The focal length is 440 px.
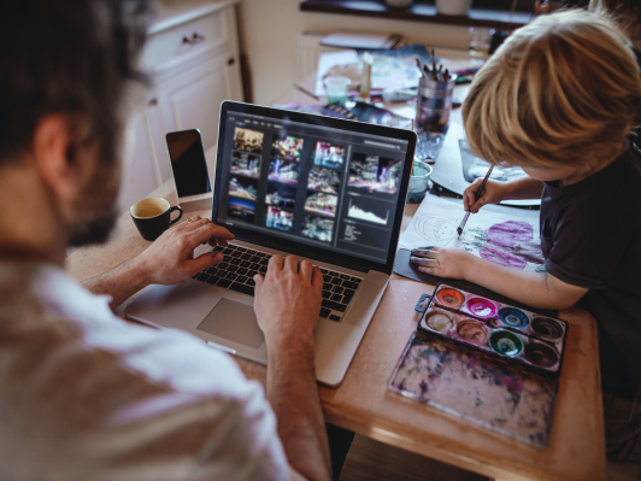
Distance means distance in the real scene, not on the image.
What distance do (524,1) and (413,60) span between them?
2.57 ft

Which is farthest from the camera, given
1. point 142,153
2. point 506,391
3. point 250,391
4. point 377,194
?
point 142,153

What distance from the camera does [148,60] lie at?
2045 mm

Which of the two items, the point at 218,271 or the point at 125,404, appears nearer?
the point at 125,404

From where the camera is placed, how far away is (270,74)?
2.85 metres

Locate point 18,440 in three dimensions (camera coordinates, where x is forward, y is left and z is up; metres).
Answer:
(0.35, 0.24, -0.16)

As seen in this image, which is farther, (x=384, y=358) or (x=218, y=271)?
(x=218, y=271)

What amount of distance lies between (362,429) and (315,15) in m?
2.46

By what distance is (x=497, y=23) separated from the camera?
211cm

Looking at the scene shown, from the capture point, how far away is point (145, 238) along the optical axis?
998mm

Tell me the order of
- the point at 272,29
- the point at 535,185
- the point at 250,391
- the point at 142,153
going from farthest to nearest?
1. the point at 272,29
2. the point at 142,153
3. the point at 535,185
4. the point at 250,391

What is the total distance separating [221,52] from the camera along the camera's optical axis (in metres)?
2.60

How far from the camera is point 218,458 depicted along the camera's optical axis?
39 centimetres

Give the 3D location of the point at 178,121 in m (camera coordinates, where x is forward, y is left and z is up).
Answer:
(2.43, 0.77, 0.65)

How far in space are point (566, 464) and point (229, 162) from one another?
774 millimetres

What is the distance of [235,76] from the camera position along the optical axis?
279 centimetres

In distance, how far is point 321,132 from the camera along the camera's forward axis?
33.4 inches

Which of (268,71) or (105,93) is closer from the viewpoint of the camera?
(105,93)

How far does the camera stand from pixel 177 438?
0.37 m

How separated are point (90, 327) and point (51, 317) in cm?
3

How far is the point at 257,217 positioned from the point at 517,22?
1865mm

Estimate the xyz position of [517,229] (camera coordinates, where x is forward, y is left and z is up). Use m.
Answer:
(1.01, -0.45, 0.02)

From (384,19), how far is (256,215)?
188 centimetres
